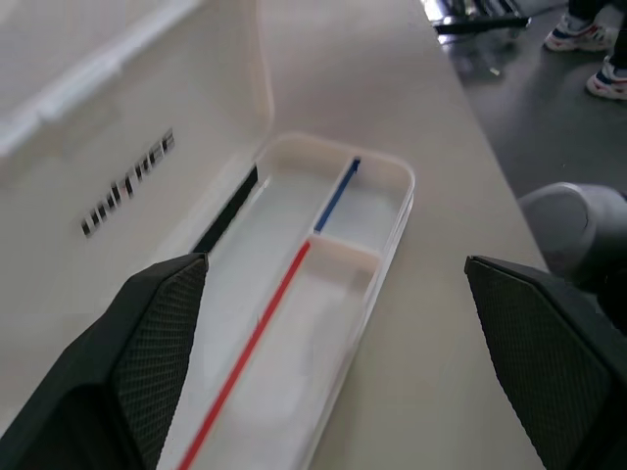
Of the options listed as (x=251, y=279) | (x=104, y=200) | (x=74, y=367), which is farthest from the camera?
(x=251, y=279)

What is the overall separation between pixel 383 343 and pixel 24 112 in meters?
0.142

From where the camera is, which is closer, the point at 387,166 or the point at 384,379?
the point at 384,379

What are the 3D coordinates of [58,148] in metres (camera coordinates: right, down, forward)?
(-0.076, -0.026, 0.114)

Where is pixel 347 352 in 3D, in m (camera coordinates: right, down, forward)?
(0.014, 0.046, 0.153)

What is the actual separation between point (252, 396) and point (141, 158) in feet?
0.330

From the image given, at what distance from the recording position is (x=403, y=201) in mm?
192

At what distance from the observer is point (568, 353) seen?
0.064 m

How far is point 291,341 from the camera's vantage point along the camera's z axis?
0.159 m

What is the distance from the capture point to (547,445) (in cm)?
6.9

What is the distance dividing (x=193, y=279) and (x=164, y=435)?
3.4 cm

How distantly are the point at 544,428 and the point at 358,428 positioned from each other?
0.270 feet

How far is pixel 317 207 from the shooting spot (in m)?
0.200

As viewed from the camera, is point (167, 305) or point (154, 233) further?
point (154, 233)

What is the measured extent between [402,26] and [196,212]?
0.232 meters

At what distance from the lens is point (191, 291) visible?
0.296 feet

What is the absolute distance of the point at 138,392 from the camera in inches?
2.44

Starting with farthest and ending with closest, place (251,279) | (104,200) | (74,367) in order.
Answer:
1. (251,279)
2. (104,200)
3. (74,367)

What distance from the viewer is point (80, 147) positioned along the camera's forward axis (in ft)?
0.397

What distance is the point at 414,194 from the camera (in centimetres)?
20.2

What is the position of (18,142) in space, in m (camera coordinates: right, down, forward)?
(-0.077, -0.025, 0.100)

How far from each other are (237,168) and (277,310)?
0.082m

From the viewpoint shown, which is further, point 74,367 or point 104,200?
point 104,200
